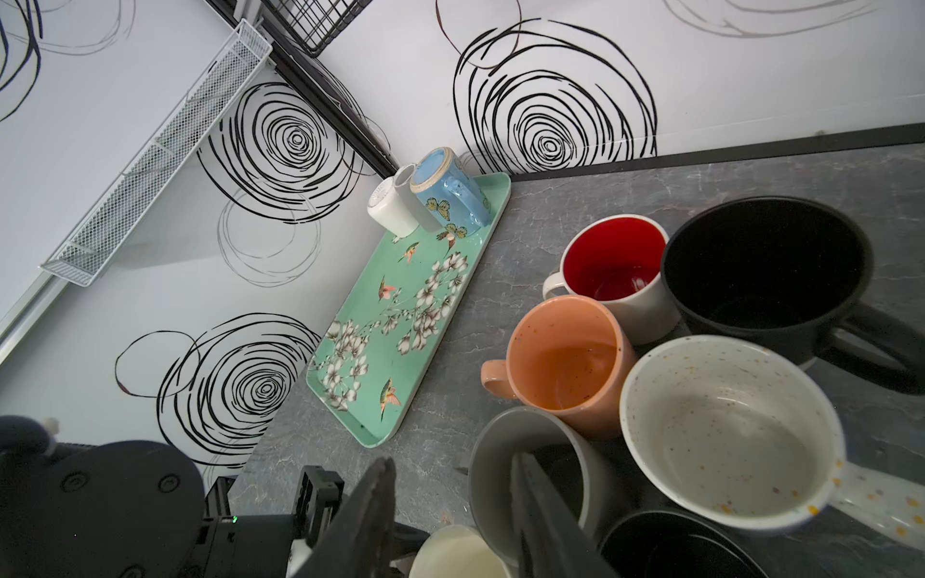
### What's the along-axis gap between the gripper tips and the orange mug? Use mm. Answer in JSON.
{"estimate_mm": 183}

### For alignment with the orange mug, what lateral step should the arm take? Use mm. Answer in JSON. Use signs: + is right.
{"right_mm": 113}

